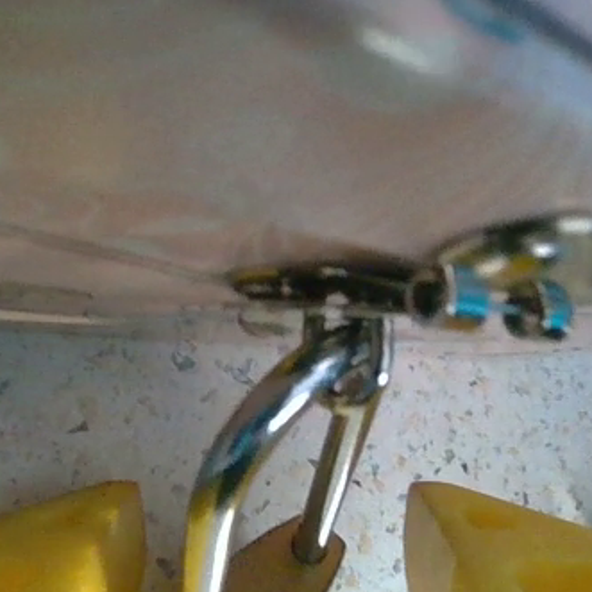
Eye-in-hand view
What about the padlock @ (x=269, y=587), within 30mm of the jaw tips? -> Yes.
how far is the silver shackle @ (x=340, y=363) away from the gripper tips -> 3.1cm.
